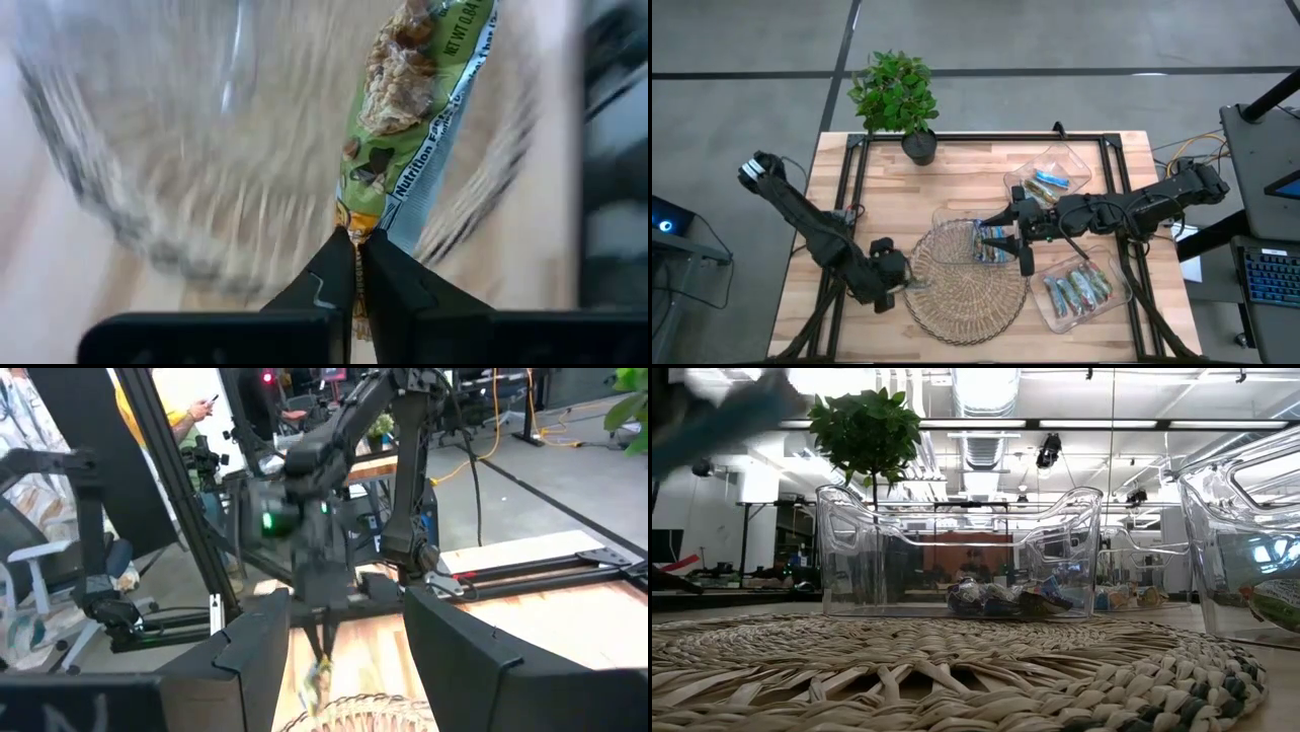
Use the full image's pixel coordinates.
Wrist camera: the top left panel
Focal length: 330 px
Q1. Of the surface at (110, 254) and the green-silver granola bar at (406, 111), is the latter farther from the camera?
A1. no

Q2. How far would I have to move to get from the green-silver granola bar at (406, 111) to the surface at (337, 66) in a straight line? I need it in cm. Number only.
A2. 14.9

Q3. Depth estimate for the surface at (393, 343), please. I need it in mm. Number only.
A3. 69

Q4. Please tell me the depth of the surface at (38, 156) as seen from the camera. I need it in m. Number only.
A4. 0.188

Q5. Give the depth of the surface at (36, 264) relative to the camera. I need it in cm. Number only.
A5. 17.8

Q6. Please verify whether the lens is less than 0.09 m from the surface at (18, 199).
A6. no

